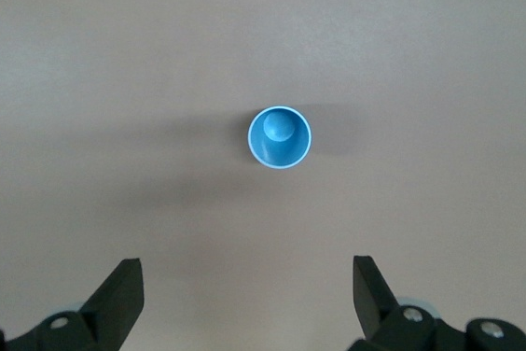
how should u move the fingers to reach the cup (side, height, depth) Answer: 0.026 m right; 0.016 m up; 0.391 m forward
